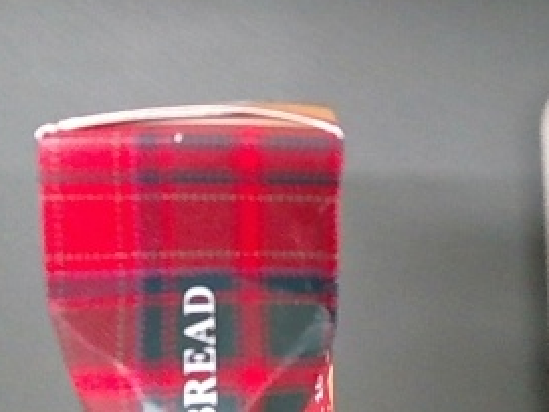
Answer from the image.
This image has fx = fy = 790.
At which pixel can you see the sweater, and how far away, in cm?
I can't see the sweater here.

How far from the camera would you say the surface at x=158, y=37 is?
39.3cm

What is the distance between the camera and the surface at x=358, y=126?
39.2cm

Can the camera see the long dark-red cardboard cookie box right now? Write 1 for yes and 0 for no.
1

